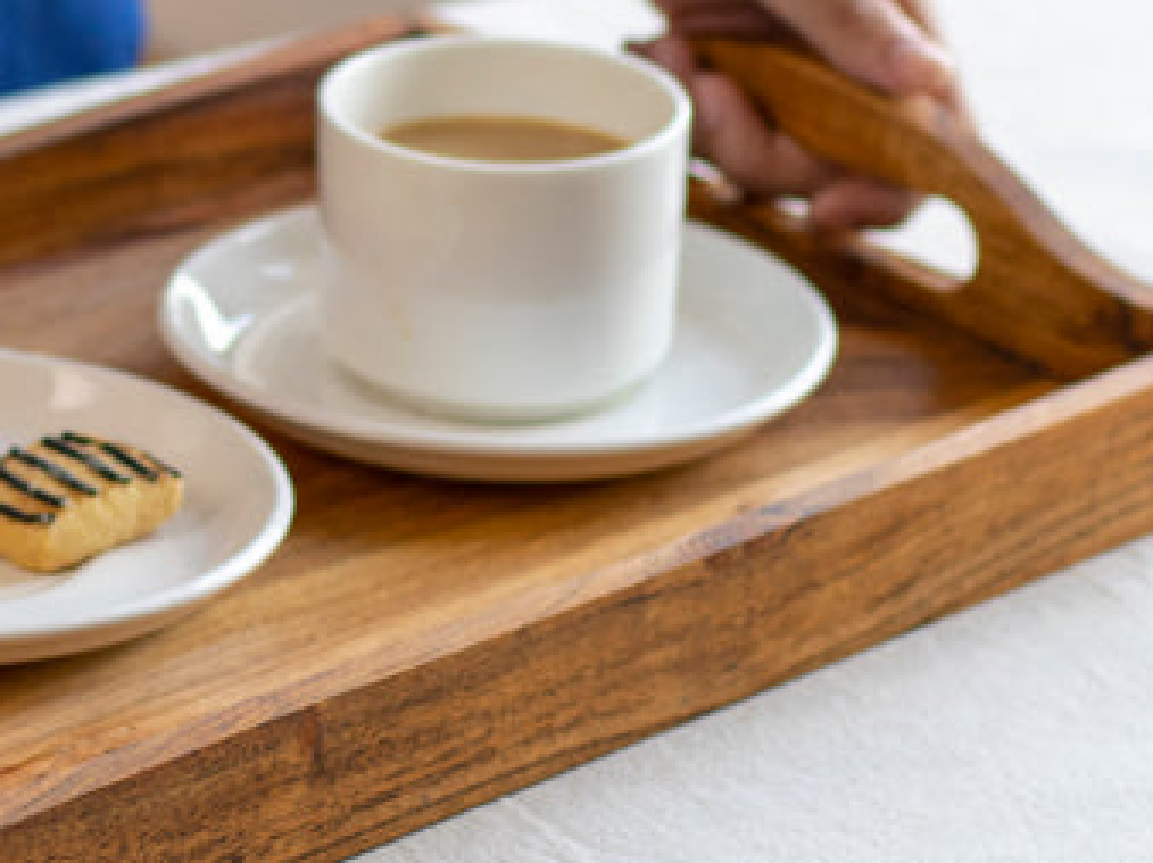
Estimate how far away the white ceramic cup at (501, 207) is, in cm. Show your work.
Endpoints: (511, 38), (511, 422)
Real size ≈ 8.6 cm
Size in the image = 422 − 38 = 384 px
Focal length ≈ 5310 px
Distance = focal length × real size ÷ size in the image = 5310 × 8.6 ÷ 384 = 118.9 cm
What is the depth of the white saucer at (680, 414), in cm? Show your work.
Endpoints: (160, 333), (835, 363)
Real size ≈ 15.6 cm
Size in the image = √((835 − 160)² + (363 − 333)²) = 676 px
Distance = focal length × real size ÷ size in the image = 5310 × 15.6 ÷ 676 = 122.5 cm
